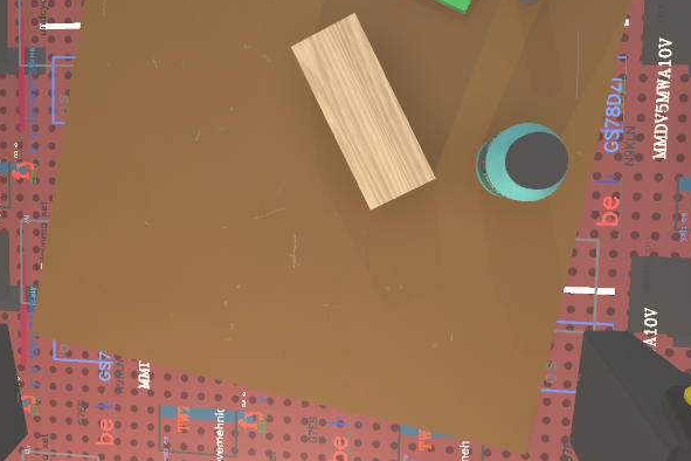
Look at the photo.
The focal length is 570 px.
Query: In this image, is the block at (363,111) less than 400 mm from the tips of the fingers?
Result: yes
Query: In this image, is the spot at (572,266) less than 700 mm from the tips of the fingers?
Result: yes
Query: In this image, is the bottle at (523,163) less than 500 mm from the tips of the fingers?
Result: yes
